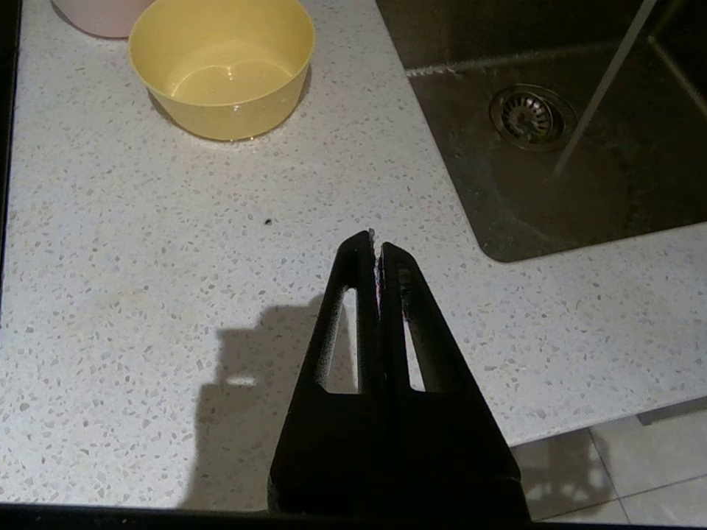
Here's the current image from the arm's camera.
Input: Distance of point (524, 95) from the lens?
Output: 65.0 cm from the camera.
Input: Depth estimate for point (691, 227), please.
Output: 32.5 cm from the camera.
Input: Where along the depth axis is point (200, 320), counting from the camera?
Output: Maybe 26.7 cm.
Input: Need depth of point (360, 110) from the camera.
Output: 34.2 cm or so.
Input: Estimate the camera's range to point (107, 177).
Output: Somewhere near 30.0 cm.
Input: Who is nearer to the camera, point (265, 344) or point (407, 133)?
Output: Point (265, 344), I think.
